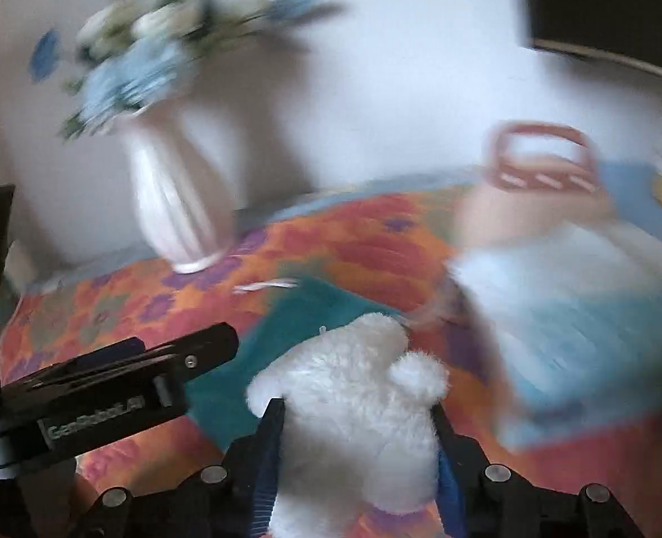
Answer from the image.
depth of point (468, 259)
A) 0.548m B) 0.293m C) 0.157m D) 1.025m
C)

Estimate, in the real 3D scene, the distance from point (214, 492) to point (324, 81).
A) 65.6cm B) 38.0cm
B)

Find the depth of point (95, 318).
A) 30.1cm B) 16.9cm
A)

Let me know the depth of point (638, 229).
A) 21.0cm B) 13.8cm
B)

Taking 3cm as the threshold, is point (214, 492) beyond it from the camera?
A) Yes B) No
A)

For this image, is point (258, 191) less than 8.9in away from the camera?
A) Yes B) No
B)

